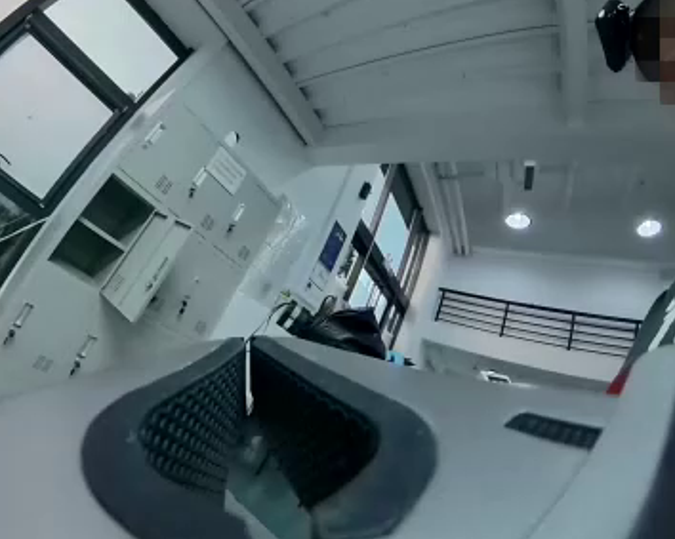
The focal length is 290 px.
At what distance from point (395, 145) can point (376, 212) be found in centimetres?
243.7

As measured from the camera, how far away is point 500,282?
21.814ft

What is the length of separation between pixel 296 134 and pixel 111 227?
5.477 ft

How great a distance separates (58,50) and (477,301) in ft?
25.776

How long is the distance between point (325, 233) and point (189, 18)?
2.196m

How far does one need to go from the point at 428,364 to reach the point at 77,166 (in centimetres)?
790.3

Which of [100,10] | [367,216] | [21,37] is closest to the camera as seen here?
[21,37]

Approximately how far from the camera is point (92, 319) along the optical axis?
0.875 meters

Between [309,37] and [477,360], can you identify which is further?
[477,360]

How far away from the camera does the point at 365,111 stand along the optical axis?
207.1 cm

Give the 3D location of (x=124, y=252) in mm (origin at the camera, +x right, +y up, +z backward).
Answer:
(-871, 37, -986)

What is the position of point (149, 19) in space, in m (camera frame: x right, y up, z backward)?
(-1.170, 1.695, -1.188)

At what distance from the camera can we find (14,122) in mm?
743

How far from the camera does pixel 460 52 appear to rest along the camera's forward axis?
1.428 meters

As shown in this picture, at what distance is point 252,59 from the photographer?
63.57 inches

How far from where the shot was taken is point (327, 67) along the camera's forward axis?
1.776 meters

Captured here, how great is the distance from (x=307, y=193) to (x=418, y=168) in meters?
3.419

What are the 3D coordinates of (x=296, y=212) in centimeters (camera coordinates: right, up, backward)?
(-25.8, 37.1, -186.5)

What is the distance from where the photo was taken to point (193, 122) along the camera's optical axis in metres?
1.049

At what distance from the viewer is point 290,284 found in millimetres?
2550

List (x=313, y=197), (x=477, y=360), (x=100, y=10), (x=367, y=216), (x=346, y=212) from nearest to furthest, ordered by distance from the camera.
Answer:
1. (x=100, y=10)
2. (x=313, y=197)
3. (x=346, y=212)
4. (x=367, y=216)
5. (x=477, y=360)

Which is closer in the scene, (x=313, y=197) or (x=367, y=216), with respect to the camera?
(x=313, y=197)

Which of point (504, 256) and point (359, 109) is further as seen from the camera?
point (504, 256)
